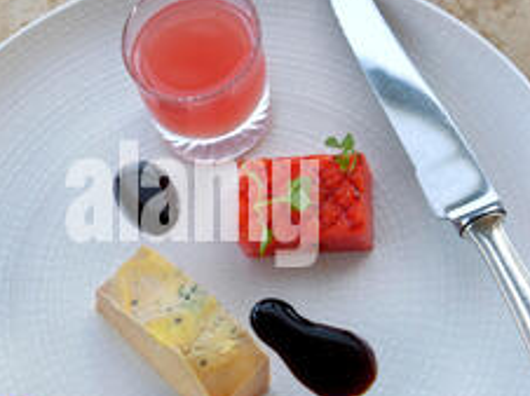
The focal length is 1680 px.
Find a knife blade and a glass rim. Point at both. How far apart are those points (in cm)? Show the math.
Knife blade: pixel (409, 101), depth ≈ 65.8 cm
Glass rim: pixel (221, 85), depth ≈ 64.9 cm
Gap in the image plane ≈ 7.4 cm
Depth gap = 65.8 - 64.9 = 0.9 cm
Straight-line distance = √(gap in the image plane² + depth gap²) = √(7.4² + 0.9²) = 7.5 cm
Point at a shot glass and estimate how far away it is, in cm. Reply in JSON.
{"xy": [200, 66], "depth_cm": 67.6}
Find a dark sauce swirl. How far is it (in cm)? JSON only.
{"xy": [315, 350], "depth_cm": 64.1}
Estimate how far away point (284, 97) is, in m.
0.682
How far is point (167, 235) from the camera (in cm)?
66.5
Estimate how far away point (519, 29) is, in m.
0.709
